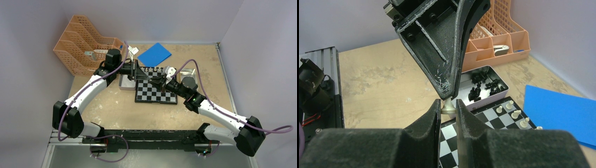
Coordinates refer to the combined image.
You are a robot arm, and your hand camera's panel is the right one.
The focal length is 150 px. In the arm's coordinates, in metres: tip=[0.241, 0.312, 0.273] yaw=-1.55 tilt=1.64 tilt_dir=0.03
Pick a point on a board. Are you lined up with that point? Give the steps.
Board: at (495, 120)
Where the gripper would land if lowered vertically: (448, 101)
Gap right in the picture ≈ 0.129 m
Gap up in the picture ≈ 0.119 m (measured parallel to the ground, though from here the point appears below the landing spot)
Picture right, in the arm's axes = (cos(yaw), sin(yaw)) = (cos(-1.55), sin(-1.55)) = (0.021, -1.000)
Picture up, in the arm's axes = (-sin(yaw), cos(yaw)) = (1.000, 0.021)
Move = gap right × picture right + gap up × picture up = 0.129 × (0.021, -1.000) + 0.119 × (1.000, 0.021) = (0.122, -0.127) m
Goal = tip + move = (0.241, 0.312) + (0.122, -0.127) = (0.363, 0.185) m
Length of the move = √(0.122² + (-0.127)²) = 0.176 m
Lined up (within 0.02 m)? 0.176 ≥ 0.02, so no
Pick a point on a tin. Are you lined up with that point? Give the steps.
Tin: at (505, 85)
Where the gripper would land if lowered vertically: (448, 101)
Gap right in the picture ≈ 0.173 m
Gap up in the picture ≈ 0.222 m
Picture right, in the arm's axes = (cos(yaw), sin(yaw)) = (cos(-1.55), sin(-1.55)) = (0.021, -1.000)
Picture up, in the arm's axes = (-sin(yaw), cos(yaw)) = (1.000, 0.021)
Move = gap right × picture right + gap up × picture up = 0.173 × (0.021, -1.000) + 0.222 × (1.000, 0.021) = (0.226, -0.168) m
Goal = tip + move = (0.241, 0.312) + (0.226, -0.168) = (0.467, 0.144) m
Length of the move = √(0.226² + (-0.168)²) = 0.282 m
Lined up (within 0.02 m)? 0.282 ≥ 0.02, so no
